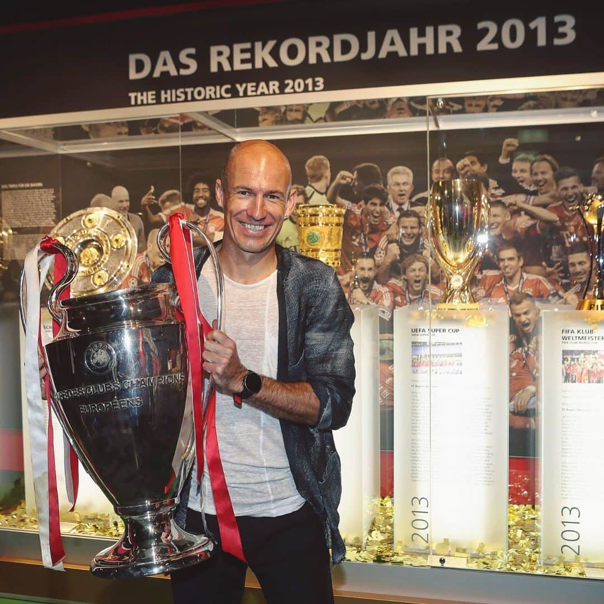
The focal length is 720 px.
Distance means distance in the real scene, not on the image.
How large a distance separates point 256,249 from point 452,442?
3.74 feet

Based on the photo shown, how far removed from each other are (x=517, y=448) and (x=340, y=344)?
1.13 metres

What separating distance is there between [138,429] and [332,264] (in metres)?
1.23

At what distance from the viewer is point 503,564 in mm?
2248

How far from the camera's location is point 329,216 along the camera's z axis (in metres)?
2.30

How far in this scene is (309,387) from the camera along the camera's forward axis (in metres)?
1.40

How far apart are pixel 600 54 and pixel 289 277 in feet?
7.11

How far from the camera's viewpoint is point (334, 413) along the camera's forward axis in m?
1.43

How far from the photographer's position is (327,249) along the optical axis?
2.32 m

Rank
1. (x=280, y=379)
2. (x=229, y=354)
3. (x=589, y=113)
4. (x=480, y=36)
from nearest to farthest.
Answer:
(x=229, y=354)
(x=280, y=379)
(x=589, y=113)
(x=480, y=36)

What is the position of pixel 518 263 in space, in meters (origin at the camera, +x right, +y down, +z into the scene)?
(0.70, -0.12, 2.33)

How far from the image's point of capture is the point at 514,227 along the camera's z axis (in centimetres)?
233

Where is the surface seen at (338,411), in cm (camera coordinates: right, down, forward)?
(7, 22, 144)

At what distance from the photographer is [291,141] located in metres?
2.56

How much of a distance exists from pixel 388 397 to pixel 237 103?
1.14 m

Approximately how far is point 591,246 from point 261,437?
1.30 m

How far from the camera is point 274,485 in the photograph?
1451mm

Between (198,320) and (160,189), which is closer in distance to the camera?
(198,320)

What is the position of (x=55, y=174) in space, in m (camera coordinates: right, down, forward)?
(-0.91, -0.47, 2.67)

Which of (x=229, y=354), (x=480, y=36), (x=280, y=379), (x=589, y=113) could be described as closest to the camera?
(x=229, y=354)

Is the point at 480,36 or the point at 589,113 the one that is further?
the point at 480,36

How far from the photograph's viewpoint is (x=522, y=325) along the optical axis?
231 centimetres
